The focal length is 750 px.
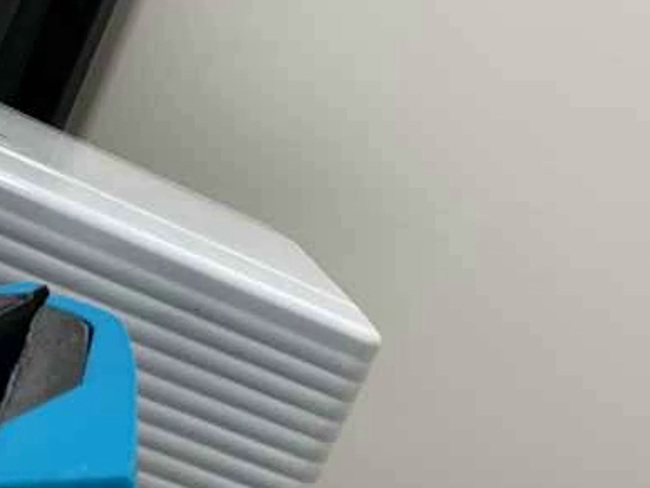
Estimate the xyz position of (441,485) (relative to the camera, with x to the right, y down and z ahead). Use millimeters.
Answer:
(128, 268, 851)

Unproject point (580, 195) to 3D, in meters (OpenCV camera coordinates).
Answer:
(0.274, -0.052, 0.845)

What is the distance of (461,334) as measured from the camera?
0.86 metres

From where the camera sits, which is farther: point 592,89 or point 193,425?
point 592,89

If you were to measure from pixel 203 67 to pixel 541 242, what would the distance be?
0.46 m

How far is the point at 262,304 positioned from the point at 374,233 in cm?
63.8

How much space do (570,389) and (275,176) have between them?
16.09 inches

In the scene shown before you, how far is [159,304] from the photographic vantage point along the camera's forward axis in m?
0.25

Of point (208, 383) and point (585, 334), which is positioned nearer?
point (208, 383)

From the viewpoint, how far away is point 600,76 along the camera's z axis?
850mm

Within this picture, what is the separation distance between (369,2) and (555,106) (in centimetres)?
24.7

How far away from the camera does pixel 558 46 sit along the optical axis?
861mm

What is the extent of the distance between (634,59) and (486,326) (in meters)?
0.32

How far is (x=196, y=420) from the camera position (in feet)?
0.87

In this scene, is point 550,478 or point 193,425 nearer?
point 193,425

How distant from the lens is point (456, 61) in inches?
34.79

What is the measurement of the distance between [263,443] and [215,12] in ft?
2.56

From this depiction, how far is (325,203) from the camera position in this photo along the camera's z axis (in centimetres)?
90.5

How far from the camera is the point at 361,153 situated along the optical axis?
0.90 m

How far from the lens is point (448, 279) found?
86.8 centimetres

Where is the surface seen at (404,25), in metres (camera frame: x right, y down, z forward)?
(0.092, -0.254, 0.899)
